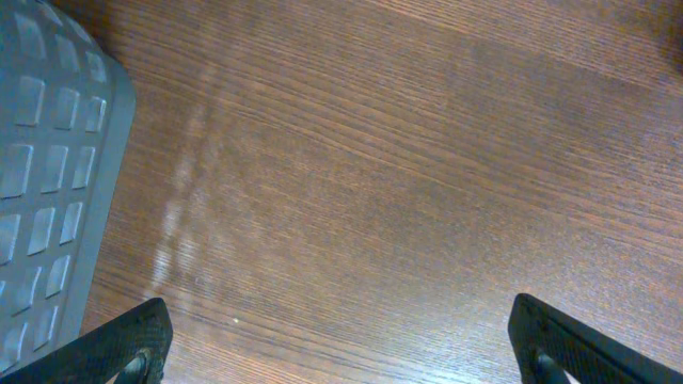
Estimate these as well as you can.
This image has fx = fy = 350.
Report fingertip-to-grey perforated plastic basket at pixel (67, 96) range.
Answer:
approx. 19.2 cm
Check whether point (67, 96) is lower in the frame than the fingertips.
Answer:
no
